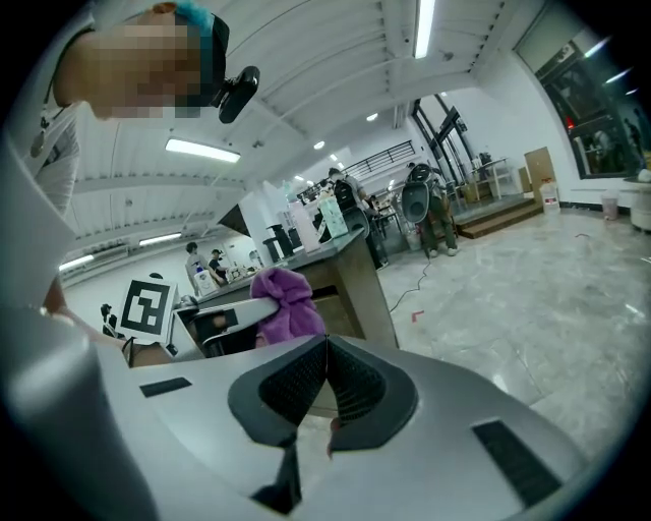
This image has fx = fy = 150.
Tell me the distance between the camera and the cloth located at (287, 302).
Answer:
roughly 21 cm
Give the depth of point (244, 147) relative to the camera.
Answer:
roughly 219 cm
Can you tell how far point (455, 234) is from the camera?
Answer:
roughly 209 cm
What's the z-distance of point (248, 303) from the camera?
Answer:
roughly 17 cm
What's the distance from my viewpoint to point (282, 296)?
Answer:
roughly 20 cm
